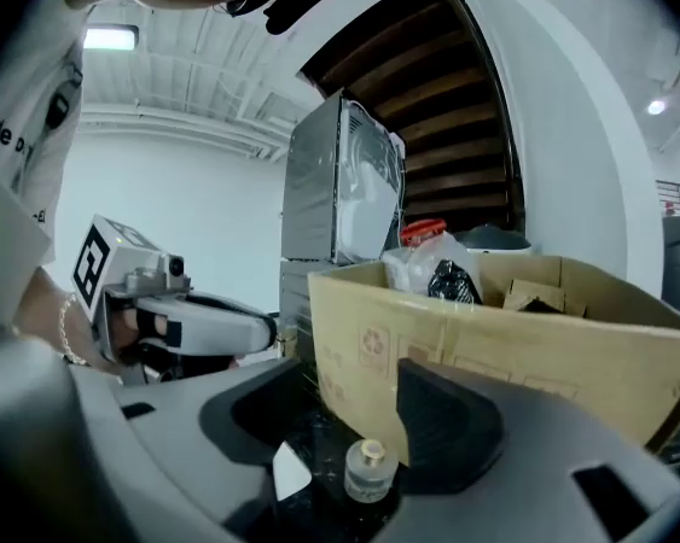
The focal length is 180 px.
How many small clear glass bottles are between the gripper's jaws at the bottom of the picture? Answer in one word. One
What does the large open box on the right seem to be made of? It seems to be made of cardboard.
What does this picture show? A wide-angle view from a gripper shows a small clear bottle near its jaws, an open box filled with items, a tall grey appliance behind it, and a person's hand holding another gripper device on the left.
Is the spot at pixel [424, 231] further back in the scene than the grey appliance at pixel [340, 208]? no
